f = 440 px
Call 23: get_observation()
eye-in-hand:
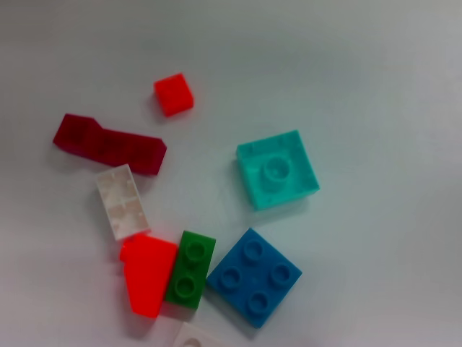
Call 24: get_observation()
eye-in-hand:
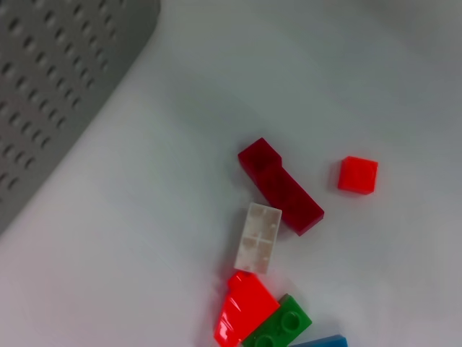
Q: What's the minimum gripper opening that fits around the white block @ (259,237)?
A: 0.016 m
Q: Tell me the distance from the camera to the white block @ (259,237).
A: 0.206 m
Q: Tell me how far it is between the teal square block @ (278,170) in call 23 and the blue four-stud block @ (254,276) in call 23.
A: 0.052 m
